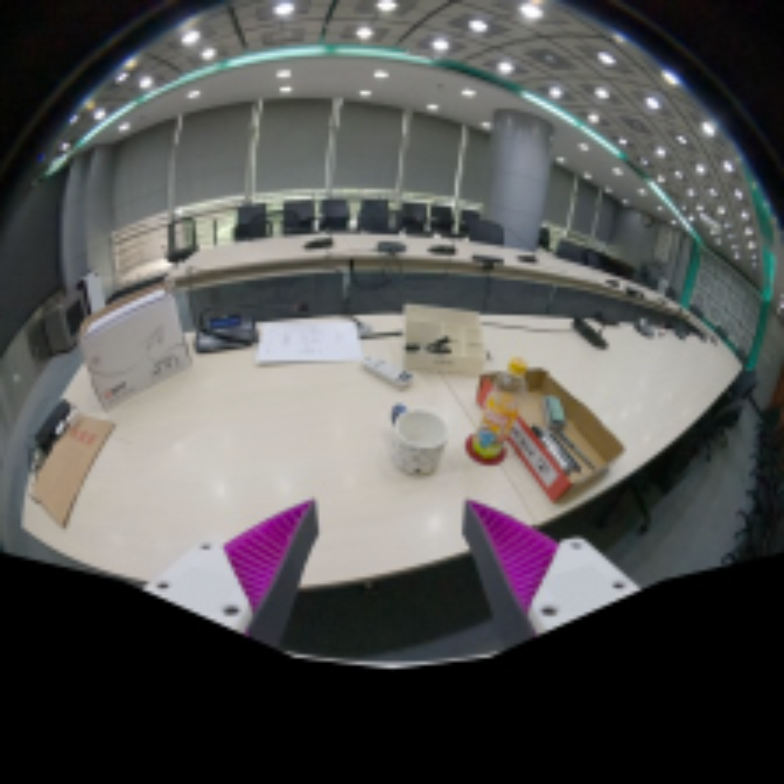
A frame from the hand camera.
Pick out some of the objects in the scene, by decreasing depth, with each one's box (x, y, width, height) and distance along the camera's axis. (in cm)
1. black office chair: [430, 206, 25, 32], 531.5 cm
2. black office chair: [399, 203, 31, 31], 495.7 cm
3. black office chair: [357, 200, 39, 34], 455.9 cm
4. black office chair: [318, 200, 32, 31], 439.5 cm
5. black office chair: [284, 200, 31, 34], 382.7 cm
6. black office chair: [164, 217, 36, 45], 374.7 cm
7. black office chair: [234, 203, 39, 39], 362.7 cm
8. black office chair: [469, 217, 35, 28], 323.6 cm
9. white paper sheet: [256, 318, 108, 46], 84.4 cm
10. white box: [402, 304, 84, 70], 82.8 cm
11. white remote control: [364, 357, 49, 31], 74.4 cm
12. open cardboard box: [476, 368, 147, 132], 59.0 cm
13. white mug: [392, 406, 56, 70], 57.9 cm
14. plastic bottle: [472, 357, 56, 105], 50.0 cm

